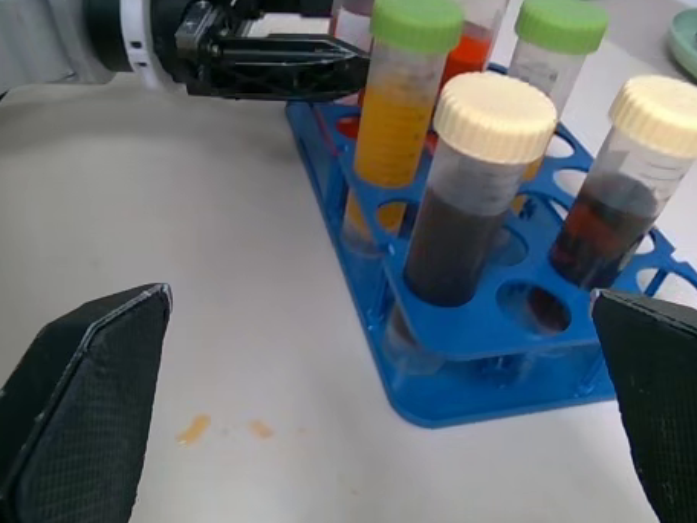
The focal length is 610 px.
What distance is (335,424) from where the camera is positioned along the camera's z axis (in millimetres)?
222

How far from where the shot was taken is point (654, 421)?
83 millimetres

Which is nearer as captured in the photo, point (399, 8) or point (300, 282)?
point (399, 8)

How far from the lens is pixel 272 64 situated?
0.864ft

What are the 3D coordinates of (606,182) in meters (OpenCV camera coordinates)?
(0.089, -0.027, 0.212)

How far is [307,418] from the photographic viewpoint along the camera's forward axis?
22.2 cm

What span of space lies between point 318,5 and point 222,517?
258 mm

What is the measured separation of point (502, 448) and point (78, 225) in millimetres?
212

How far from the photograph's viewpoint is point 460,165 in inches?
7.10

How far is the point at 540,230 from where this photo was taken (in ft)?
0.84

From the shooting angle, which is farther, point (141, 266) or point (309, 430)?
point (141, 266)

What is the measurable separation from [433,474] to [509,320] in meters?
0.06

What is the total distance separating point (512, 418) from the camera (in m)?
0.24

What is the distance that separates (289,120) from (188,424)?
20.9 cm

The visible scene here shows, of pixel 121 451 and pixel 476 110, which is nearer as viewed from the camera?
pixel 121 451

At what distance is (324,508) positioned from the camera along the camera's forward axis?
198 millimetres

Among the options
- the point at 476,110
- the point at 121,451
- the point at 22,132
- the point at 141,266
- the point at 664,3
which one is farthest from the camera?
the point at 664,3

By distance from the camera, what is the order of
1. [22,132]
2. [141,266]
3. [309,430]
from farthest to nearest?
1. [22,132]
2. [141,266]
3. [309,430]

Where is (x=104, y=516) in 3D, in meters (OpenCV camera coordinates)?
(-0.029, 0.031, 0.070)

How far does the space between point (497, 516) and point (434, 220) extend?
10.3cm

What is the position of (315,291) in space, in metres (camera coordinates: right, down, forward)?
(-0.015, 0.013, 0.272)

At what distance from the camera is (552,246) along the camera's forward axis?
0.794ft

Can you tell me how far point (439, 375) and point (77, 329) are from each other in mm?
186
